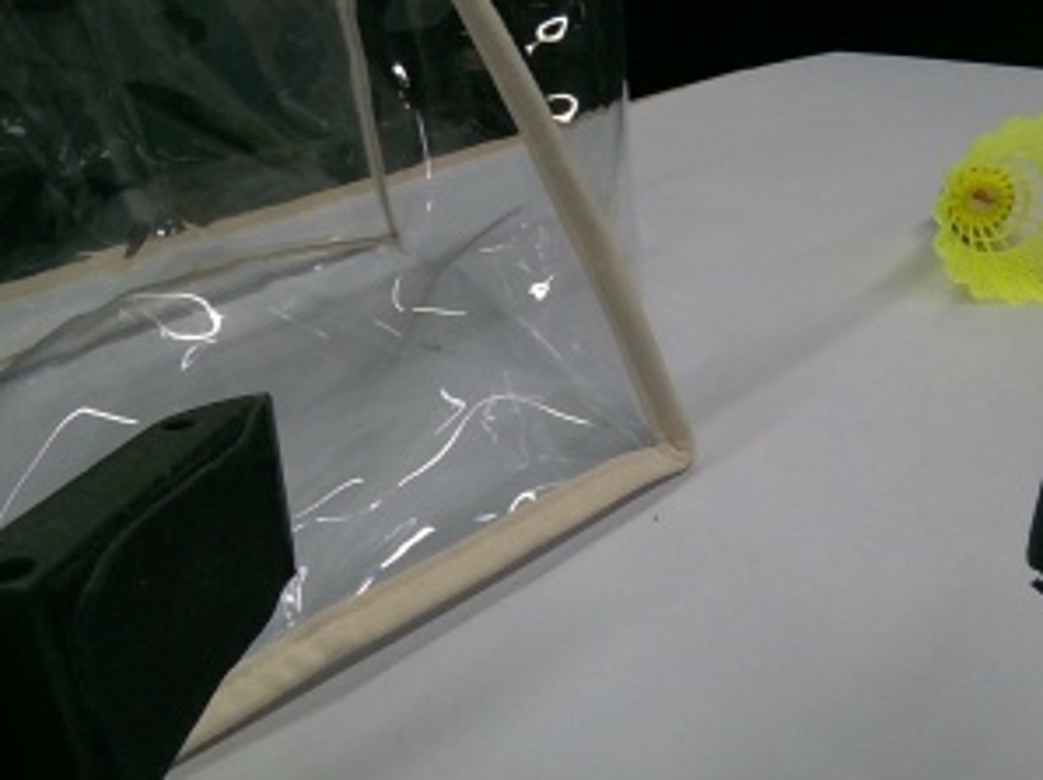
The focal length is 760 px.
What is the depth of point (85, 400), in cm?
26.3
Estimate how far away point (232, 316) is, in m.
0.307
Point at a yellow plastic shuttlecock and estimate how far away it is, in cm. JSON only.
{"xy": [1034, 211], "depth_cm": 27.5}
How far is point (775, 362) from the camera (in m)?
0.253
